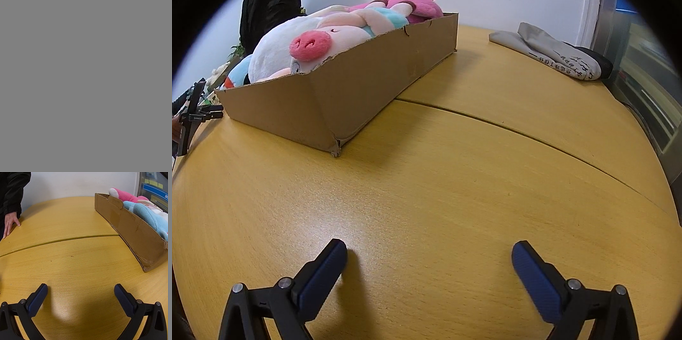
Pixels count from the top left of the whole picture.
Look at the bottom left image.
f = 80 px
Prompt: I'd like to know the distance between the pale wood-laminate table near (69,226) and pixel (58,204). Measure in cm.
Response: 35.5

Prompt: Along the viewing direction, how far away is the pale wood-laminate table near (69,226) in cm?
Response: 22.5

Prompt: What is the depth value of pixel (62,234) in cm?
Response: 19.4

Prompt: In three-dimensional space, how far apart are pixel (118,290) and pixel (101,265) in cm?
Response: 5.6

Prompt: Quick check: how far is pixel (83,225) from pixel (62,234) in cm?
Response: 7.1

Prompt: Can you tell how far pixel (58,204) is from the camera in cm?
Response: 43.4

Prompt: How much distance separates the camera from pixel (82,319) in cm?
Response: 8.2

